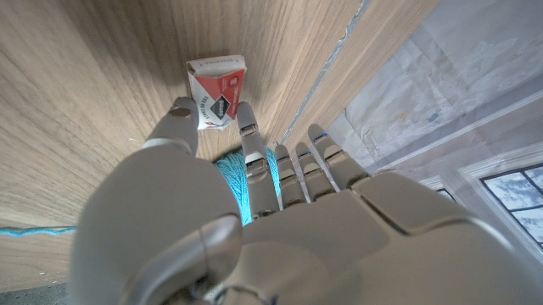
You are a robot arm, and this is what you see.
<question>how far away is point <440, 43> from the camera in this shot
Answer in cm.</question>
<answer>35.7 centimeters</answer>
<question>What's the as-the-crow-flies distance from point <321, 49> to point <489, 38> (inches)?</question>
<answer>12.2 inches</answer>
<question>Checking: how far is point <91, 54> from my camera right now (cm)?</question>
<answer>9.7 centimeters</answer>
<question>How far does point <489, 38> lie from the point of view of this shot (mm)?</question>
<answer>308 millimeters</answer>
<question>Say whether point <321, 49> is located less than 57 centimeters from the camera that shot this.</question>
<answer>yes</answer>
